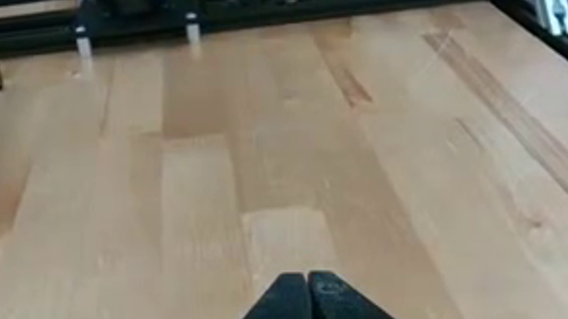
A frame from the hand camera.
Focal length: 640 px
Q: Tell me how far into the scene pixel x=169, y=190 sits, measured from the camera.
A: about 0.403 metres
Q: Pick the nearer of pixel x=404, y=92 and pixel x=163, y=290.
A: pixel x=163, y=290
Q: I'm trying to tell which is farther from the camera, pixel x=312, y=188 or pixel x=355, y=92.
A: pixel x=355, y=92
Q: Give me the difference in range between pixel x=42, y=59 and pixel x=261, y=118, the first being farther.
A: about 0.128 metres
